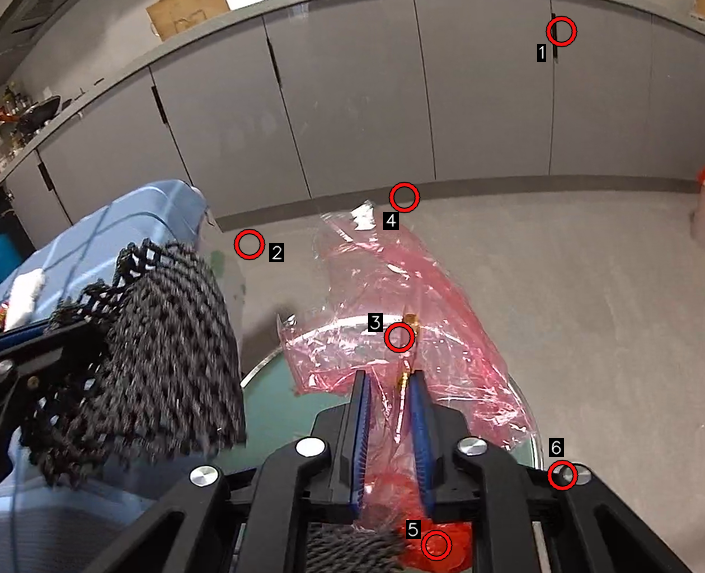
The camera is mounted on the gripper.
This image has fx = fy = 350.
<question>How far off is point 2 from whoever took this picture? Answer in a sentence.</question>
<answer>It's roughly 1197 millimeters from the lens.</answer>
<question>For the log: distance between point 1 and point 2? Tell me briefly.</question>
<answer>Just about 1255 millimeters.</answer>
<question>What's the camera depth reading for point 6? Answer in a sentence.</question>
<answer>The camera is 58 millimeters from point 6.</answer>
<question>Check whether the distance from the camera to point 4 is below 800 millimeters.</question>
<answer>Nope.</answer>
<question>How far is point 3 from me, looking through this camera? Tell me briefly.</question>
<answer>Looks like 141 millimeters.</answer>
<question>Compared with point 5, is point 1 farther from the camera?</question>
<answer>Yep.</answer>
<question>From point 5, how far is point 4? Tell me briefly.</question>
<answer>Around 1091 millimeters, point to point.</answer>
